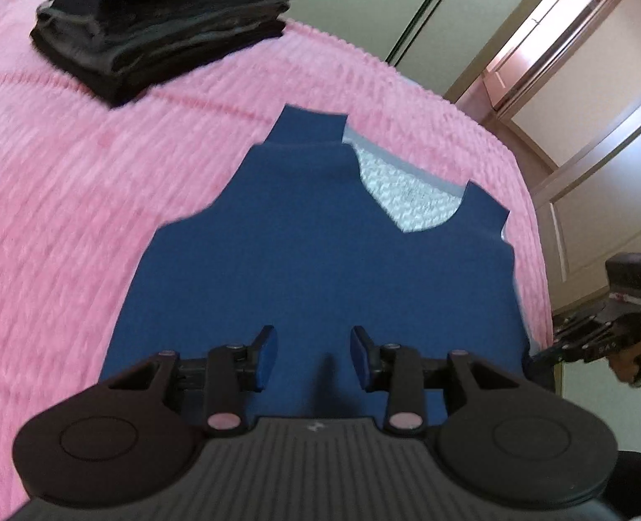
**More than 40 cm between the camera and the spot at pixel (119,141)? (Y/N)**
N.

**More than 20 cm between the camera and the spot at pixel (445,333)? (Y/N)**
Y.

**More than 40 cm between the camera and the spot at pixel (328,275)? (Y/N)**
N.

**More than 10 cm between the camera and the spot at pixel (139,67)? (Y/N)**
Y.

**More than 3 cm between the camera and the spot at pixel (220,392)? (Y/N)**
Y.

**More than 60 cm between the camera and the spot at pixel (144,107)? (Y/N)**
N.

